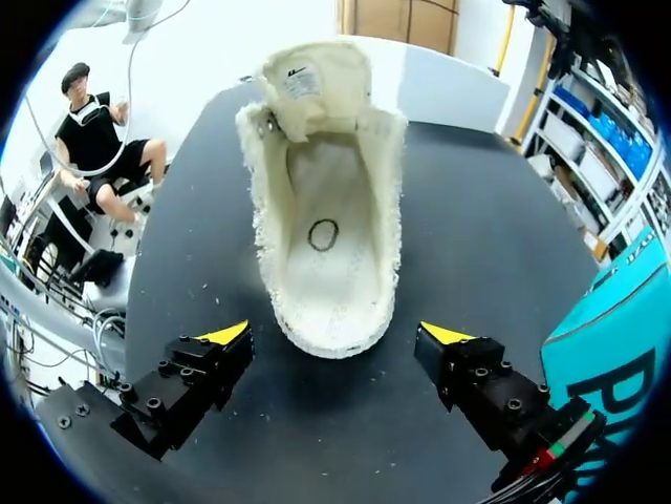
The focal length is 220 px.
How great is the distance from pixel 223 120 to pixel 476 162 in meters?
0.437

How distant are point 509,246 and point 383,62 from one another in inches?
13.78

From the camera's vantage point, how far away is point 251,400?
110mm

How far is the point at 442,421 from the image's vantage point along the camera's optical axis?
0.342ft

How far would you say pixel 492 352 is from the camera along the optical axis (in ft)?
0.205

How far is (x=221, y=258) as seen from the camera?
0.164 m

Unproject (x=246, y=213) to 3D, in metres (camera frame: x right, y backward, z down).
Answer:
(-0.083, -0.190, -0.033)

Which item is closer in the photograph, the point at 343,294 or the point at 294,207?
the point at 343,294

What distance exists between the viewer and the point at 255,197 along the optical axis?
4.31 inches

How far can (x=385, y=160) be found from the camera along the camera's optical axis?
120 millimetres

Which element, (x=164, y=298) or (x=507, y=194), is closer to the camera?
(x=164, y=298)

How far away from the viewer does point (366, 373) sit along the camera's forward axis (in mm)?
125

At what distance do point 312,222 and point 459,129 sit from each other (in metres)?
0.381

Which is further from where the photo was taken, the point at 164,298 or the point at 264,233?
the point at 164,298

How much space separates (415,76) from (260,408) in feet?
1.434

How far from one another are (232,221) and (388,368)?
175 millimetres

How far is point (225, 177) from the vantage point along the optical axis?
219 millimetres

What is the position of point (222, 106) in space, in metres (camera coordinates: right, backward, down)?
(-0.252, -0.365, -0.314)

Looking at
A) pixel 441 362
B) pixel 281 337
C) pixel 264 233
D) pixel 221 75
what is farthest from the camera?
pixel 221 75

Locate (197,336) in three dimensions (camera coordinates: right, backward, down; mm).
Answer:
(-101, -128, 62)

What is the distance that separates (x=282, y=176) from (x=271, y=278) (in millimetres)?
85

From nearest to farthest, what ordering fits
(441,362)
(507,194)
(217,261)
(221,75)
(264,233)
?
(441,362) → (264,233) → (217,261) → (507,194) → (221,75)

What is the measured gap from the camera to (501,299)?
156 mm
